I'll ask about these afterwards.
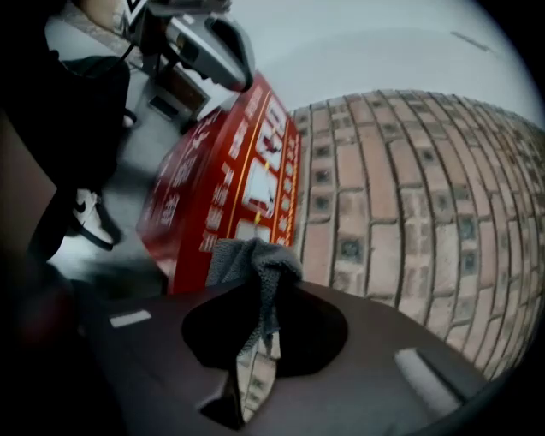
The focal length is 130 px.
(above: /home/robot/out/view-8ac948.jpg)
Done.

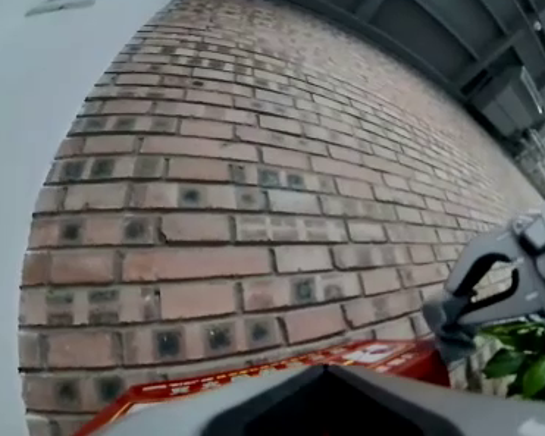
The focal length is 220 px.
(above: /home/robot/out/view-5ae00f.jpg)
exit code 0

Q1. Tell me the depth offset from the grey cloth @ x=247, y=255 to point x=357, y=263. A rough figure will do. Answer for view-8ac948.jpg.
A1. around 3 inches

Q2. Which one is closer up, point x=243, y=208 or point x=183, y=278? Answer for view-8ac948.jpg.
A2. point x=183, y=278

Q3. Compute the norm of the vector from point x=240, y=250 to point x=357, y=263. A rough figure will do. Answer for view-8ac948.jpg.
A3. around 8 inches

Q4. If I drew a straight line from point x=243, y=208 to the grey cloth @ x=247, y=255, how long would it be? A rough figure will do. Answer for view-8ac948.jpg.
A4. around 2 inches

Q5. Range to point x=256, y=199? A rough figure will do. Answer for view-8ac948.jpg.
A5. around 6 inches

